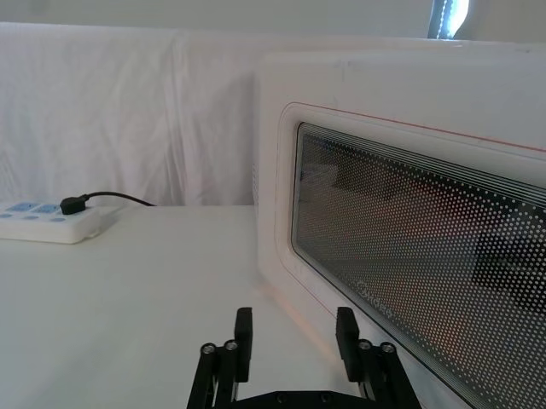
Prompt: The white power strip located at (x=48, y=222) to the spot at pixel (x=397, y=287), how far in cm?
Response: 47.0 cm

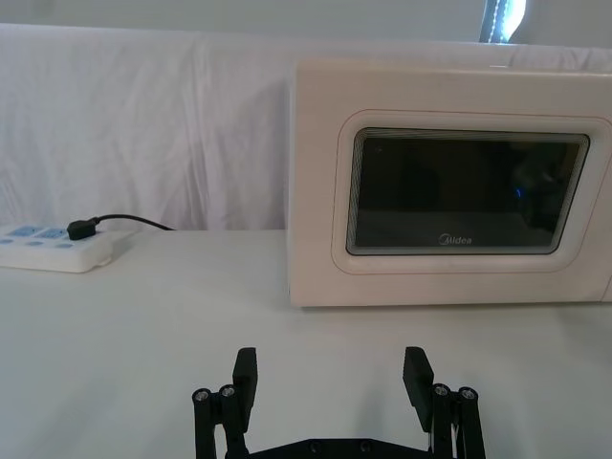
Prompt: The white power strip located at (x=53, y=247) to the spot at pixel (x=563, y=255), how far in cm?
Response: 59.8 cm

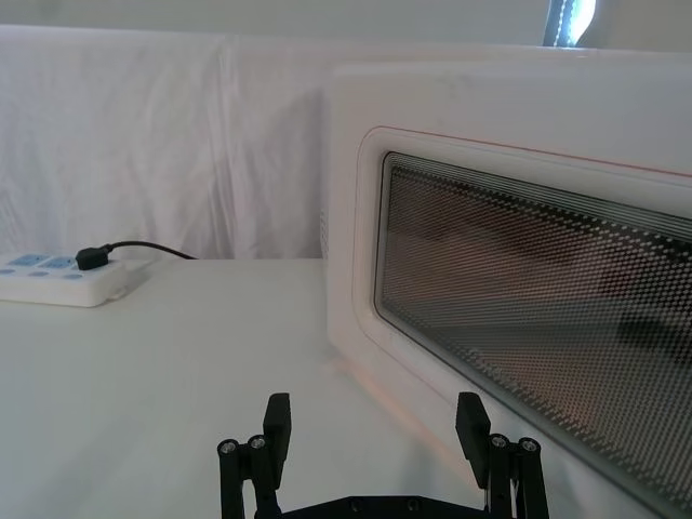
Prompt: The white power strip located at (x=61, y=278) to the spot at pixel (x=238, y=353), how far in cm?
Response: 23.7 cm

